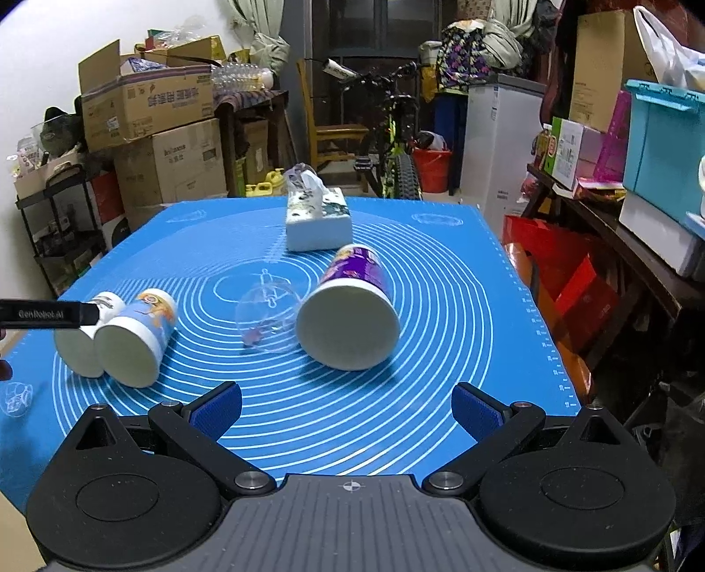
> Which is nearer to the camera, would you say: the cluttered side table at <613, 222> or the white cup at <77, 348>? Reply in plain English.
Should be the white cup.
> Which is nearer to the camera, would you say: point <428, 100> or the mat at <441, 396>? Reply in plain English.
Should be the mat at <441, 396>.
> Which is nearer to the camera, would you say: the purple cup at <348, 313> or point <151, 262>? Reply in plain English.
Should be the purple cup at <348, 313>.
> Which is nearer to the camera, would you say: point <361, 428> or point <253, 359>? Reply in plain English.
Should be point <361, 428>.
> Which is nearer to the camera, would you say: point <470, 63> or point <593, 262>? Reply in plain English.
Should be point <593, 262>.
> Need depth of point <253, 60> from the camera. Reply in plain English.
Around 145.2 cm.
